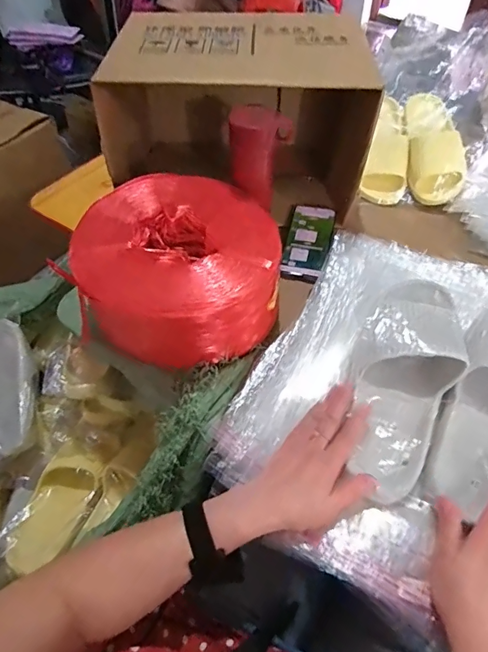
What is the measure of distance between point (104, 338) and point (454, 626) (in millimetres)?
546

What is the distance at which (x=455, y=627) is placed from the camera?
36.6 cm

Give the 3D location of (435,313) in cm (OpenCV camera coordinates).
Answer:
(23.8, -1.5, 51.3)

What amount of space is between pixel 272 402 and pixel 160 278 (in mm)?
211

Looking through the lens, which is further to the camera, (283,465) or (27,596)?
(283,465)

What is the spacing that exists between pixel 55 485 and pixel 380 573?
0.513 metres

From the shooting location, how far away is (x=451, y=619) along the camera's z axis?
1.215ft

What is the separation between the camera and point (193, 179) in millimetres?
657

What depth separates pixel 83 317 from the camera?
59.7 centimetres

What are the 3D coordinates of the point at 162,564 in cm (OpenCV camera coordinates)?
(-7.7, 22.5, 39.1)

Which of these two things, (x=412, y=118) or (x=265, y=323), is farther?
(x=412, y=118)

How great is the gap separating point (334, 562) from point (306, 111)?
814mm

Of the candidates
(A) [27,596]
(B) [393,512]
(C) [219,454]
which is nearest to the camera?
(A) [27,596]

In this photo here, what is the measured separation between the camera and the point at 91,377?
672 mm

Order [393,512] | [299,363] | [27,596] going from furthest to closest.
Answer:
[299,363]
[393,512]
[27,596]

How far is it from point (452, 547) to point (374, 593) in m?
0.088

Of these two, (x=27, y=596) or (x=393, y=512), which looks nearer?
(x=27, y=596)

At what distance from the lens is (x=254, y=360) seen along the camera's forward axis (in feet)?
1.853

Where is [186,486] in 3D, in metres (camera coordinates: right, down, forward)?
(-0.073, 0.203, 0.523)

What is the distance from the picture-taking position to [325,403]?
0.490m

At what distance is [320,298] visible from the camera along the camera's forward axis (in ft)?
1.916

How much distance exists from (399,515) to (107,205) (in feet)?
1.791

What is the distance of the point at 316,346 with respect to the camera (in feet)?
1.821
